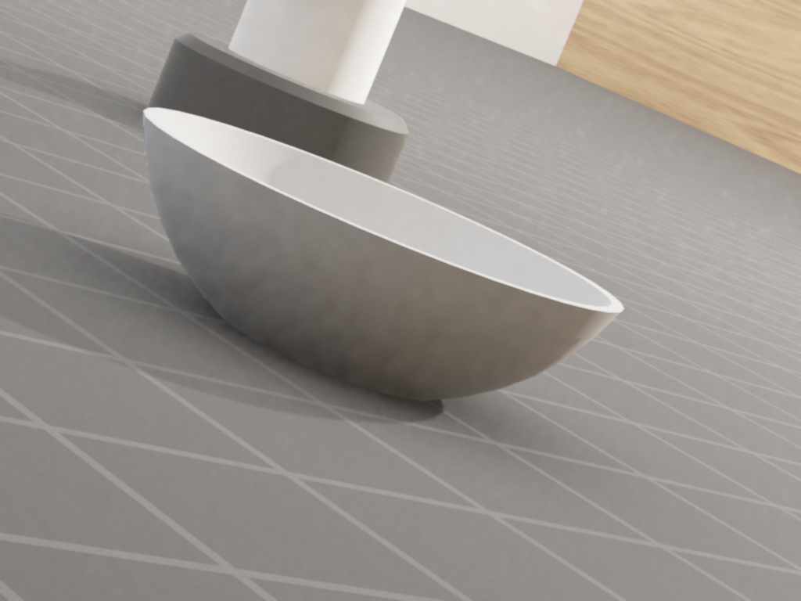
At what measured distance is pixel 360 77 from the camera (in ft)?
2.998

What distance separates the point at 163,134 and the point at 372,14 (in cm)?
37.4

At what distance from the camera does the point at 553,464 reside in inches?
21.88

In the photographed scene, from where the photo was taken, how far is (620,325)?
883 mm

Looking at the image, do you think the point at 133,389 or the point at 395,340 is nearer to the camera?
the point at 133,389

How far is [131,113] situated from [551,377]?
0.917ft

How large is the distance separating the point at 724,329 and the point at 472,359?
0.507 meters

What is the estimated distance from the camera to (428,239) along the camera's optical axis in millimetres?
626

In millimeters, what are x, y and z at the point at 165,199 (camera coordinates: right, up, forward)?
(-53, 23, 548)

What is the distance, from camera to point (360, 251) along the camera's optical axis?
51.6 cm

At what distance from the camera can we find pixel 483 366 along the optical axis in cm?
54.2

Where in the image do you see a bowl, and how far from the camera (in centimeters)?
(357, 274), 51.9 centimeters

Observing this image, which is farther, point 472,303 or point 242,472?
point 472,303

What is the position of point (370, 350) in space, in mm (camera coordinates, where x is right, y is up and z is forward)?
(-7, -11, 535)

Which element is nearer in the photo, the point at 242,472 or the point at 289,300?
the point at 242,472

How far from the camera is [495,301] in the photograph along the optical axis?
52.4 cm

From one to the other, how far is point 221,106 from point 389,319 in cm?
37.6

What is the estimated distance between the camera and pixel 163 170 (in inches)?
21.44
